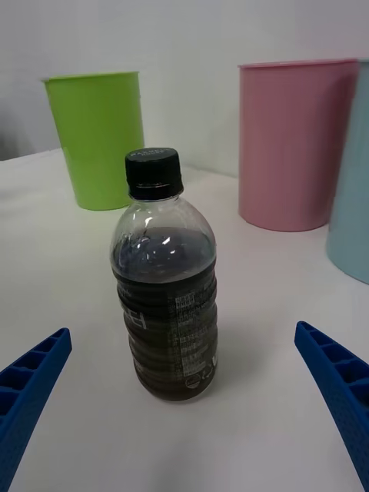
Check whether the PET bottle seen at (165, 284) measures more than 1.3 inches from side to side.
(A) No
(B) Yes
(B)
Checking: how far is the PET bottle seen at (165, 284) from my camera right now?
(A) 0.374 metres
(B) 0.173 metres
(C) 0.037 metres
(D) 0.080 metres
(B)
